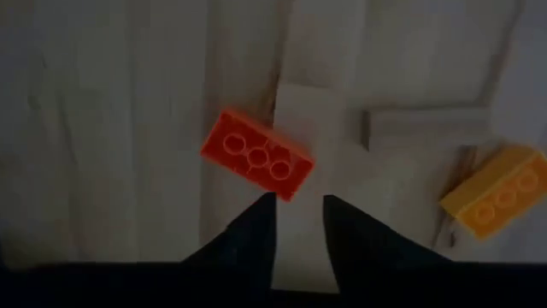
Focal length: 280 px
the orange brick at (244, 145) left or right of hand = left
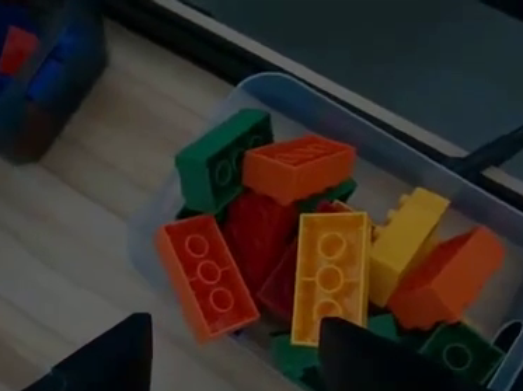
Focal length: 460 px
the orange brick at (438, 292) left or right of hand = right
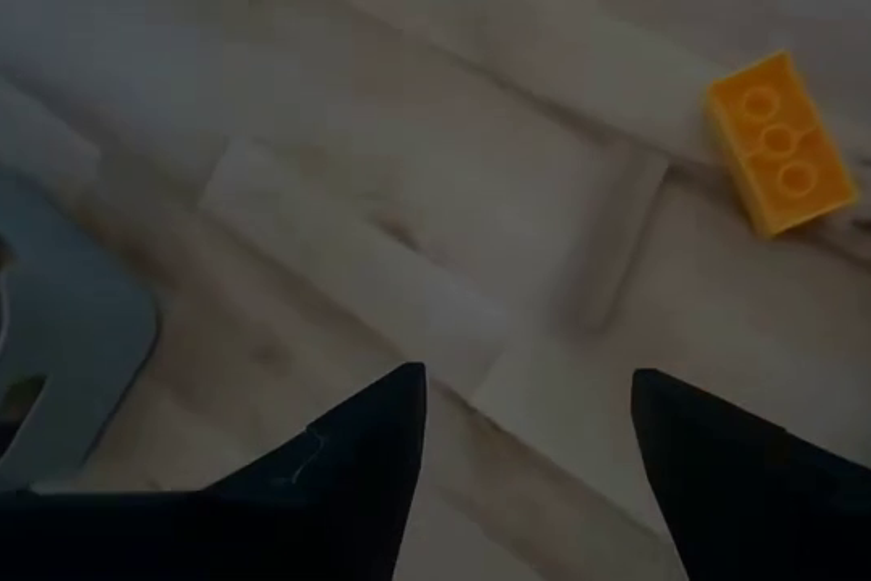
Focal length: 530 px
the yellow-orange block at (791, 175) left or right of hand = right
